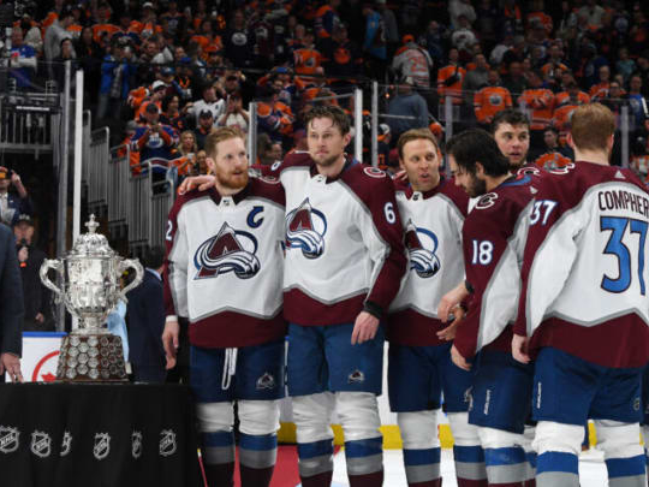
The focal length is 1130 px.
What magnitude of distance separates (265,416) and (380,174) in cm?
118

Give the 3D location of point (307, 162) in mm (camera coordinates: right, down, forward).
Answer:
(-79, -365, 5133)

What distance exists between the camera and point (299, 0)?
53.5ft

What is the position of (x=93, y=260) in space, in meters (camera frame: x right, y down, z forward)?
(-1.00, 0.07, 4.86)

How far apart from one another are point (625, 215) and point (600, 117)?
39 centimetres

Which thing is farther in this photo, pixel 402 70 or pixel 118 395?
pixel 402 70

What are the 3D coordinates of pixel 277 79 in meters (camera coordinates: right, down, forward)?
(-0.41, -1.39, 9.66)

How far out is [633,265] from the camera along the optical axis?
4.19 m

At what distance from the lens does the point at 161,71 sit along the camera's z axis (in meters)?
10.1

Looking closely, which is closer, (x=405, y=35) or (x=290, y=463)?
(x=290, y=463)

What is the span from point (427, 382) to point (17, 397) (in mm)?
1725

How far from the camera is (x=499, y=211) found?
14.8ft

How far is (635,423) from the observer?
4.20 meters

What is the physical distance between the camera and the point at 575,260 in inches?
164

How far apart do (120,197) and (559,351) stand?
708 cm

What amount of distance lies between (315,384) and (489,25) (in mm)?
13174

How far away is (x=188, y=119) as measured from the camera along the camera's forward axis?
34.4 feet

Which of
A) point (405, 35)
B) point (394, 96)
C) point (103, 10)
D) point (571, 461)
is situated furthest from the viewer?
point (405, 35)

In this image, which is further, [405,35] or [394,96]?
[405,35]

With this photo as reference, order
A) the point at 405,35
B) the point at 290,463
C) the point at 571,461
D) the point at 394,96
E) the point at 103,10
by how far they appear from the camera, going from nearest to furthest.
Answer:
the point at 571,461 < the point at 290,463 < the point at 394,96 < the point at 103,10 < the point at 405,35

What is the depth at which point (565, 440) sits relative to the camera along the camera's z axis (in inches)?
160

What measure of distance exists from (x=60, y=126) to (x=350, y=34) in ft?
26.2

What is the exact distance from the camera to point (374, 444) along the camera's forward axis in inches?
190
